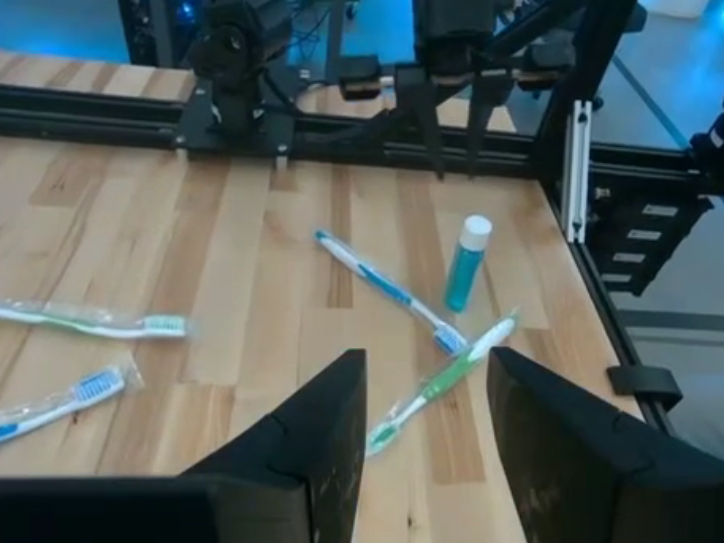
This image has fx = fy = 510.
the surface at <474, 448> z distance from camera ... 36.4 cm
the surface at <287, 108> z distance from camera ... 59.1 cm
the surface at <632, 72> z distance from camera ... 297.1 cm
the surface at <441, 24> z distance from camera ... 35.1 cm
